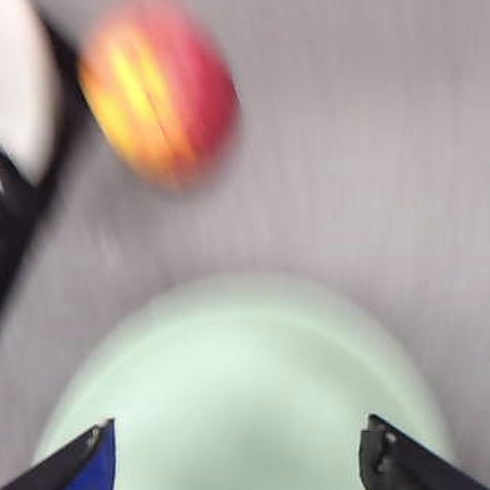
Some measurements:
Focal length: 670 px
**alignment move for the green plate @ 243,452? Answer in cm. Round it. Reply in plain English.**
The offset is 0 cm to the right and 10 cm down.

**The apple @ 159,88 — how much sideways and how much up or down to line up? Answer in cm. Round it. Reply in plain English.**
Roughly 4 cm to the left and 6 cm up.

**What is the remaining forward travel for the fingers to reach the green plate @ 243,452? Answer in cm. Round it. Reply in plain English.**
The green plate @ 243,452 is 16 cm ahead.

